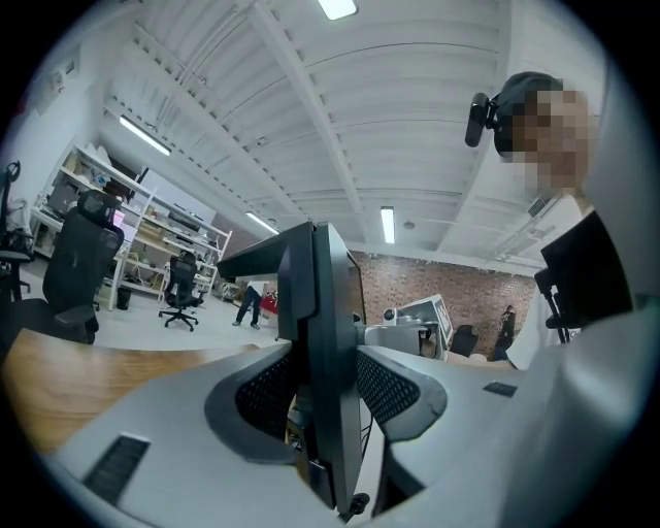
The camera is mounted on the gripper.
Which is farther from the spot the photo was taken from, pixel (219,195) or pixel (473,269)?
pixel (219,195)
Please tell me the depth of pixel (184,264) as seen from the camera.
Approximately 5.6 feet.
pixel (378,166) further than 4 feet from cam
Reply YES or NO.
YES
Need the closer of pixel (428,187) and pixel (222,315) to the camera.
Pixel (428,187), it seems.
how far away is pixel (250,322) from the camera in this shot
11.2 feet, roughly.
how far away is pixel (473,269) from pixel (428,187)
7.7 feet
